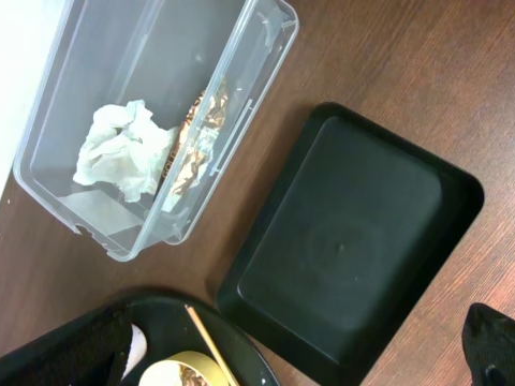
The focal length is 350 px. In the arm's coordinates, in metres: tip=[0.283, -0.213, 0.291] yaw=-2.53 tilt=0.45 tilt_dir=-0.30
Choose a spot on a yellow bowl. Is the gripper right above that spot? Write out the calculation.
Yellow bowl: pixel (161, 370)
Where the gripper would land: (373, 203)
Offset right in the picture: about -0.261 m
Offset up in the picture: about -0.226 m
Picture right, in the arm's axes = (cos(yaw), sin(yaw)) = (cos(-2.53), sin(-2.53)) = (-0.819, -0.574)
Picture up, in the arm's axes = (-sin(yaw), cos(yaw)) = (0.574, -0.819)
Move = offset right * picture right + offset up * picture up = -0.261 * (-0.819, -0.574) + (-0.226) * (0.574, -0.819) = (0.084, 0.335) m
New position = tip + move = (0.283, -0.213) + (0.084, 0.335) = (0.367, 0.122) m
Distance to move = sqrt(0.084^2 + 0.335^2) = 0.345 m
Lined up (within 0.02 m)? 0.345 >= 0.02, so no
